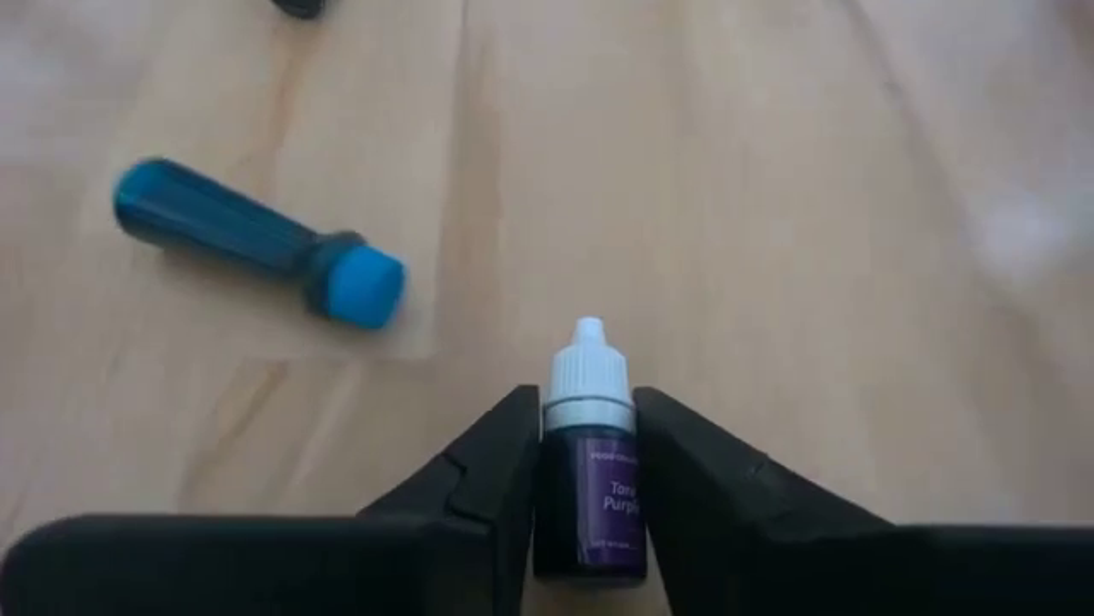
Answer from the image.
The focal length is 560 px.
breadth of the blue cap at [366, 279]: 1.5 cm
d(the small dark bottle at [590, 527], the blue cap at [366, 279]): 6.8 cm
